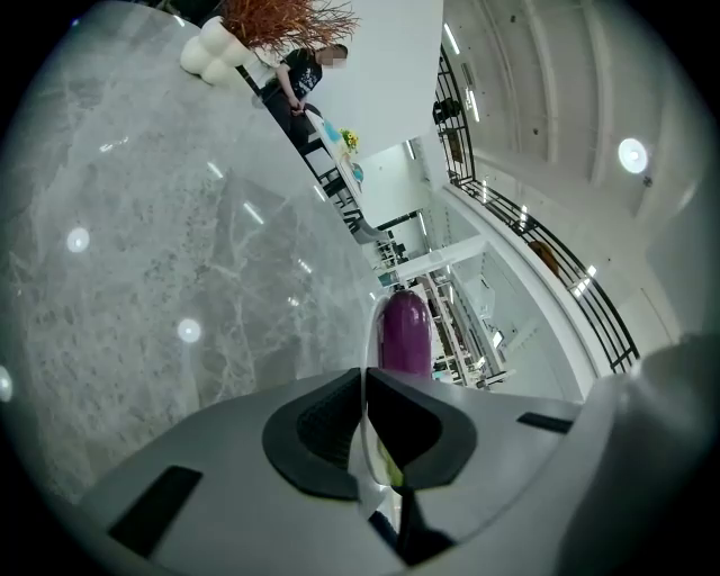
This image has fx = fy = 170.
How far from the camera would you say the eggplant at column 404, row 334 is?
Around 16.8 centimetres.

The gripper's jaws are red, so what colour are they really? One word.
Black

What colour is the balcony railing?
The railing is black.

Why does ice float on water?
Ice floats because it is less dense than liquid water.

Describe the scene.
A wrist or hand-held camera looks past a gripper with black jaws into a bright white interior, with a purple eggplant just beyond the jaws. A glossy grey marbled surface fills the left side, and a person sits by a table near the top. A curved balcony with a black railing runs along the right.

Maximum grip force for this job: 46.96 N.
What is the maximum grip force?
46.96 N

